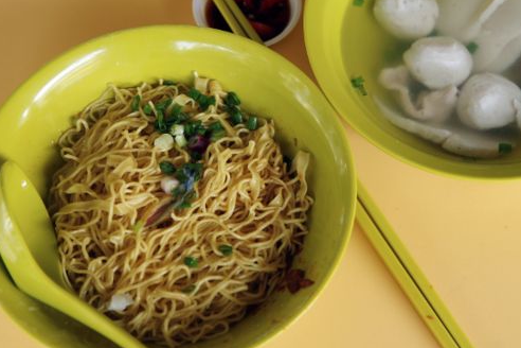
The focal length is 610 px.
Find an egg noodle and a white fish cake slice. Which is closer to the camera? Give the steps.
Egg noodle: pixel (195, 236), depth ≈ 32.9 cm
White fish cake slice: pixel (505, 27), depth ≈ 39.9 cm
Depths: 32.9 < 39.9
Closer to the camera: egg noodle
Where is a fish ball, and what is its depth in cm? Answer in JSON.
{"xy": [438, 62], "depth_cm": 37.2}
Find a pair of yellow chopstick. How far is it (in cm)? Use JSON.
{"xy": [390, 245], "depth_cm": 34.7}
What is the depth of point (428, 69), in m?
0.38
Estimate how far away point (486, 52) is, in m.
0.39
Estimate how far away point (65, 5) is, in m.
0.42
